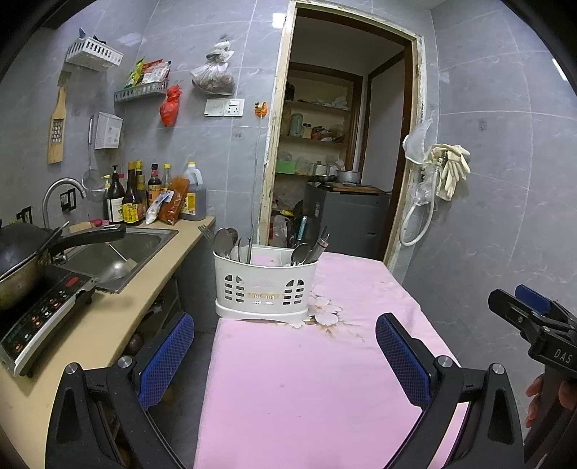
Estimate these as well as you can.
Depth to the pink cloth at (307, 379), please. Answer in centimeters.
29.7 cm.
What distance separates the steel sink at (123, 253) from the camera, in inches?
It's 27.1 in away.
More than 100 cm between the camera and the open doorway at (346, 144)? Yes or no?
Yes
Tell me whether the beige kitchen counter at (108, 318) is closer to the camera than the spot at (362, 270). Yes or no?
Yes
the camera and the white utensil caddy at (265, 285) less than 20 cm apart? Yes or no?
No
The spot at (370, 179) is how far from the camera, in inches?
The depth is 68.3 in.
